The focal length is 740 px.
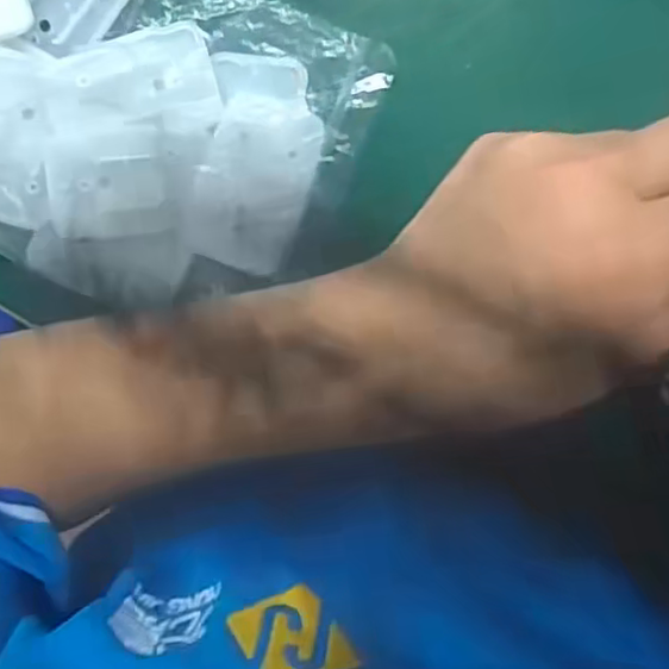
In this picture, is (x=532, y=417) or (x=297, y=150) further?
(x=297, y=150)

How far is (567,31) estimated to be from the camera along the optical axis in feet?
0.94

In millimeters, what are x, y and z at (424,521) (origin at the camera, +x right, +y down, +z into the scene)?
(27, 57, 245)

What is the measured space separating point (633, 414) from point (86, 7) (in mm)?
265

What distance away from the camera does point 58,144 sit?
293 millimetres

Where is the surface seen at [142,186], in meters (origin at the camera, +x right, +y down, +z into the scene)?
(-0.080, -0.062, 0.300)

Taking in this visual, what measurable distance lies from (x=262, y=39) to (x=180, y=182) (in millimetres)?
67

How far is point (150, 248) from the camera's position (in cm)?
30.9

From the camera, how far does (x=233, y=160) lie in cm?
28.9

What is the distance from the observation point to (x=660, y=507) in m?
0.28

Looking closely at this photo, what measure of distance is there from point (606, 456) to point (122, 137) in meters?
0.22

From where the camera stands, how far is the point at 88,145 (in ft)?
0.96

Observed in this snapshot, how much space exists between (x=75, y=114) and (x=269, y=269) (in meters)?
0.10

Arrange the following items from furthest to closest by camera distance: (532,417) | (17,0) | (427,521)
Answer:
(17,0) → (427,521) → (532,417)

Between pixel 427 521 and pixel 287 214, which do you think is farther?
pixel 287 214

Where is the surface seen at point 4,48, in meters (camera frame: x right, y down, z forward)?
(-0.135, -0.117, 0.281)

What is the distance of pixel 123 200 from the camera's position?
302mm

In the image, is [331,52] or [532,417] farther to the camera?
[331,52]

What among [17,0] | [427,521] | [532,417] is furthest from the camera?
[17,0]

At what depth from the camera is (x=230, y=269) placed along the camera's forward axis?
30.6 centimetres

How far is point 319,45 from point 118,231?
11.4cm

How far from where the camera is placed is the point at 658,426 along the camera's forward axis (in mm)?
288

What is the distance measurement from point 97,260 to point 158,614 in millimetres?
163
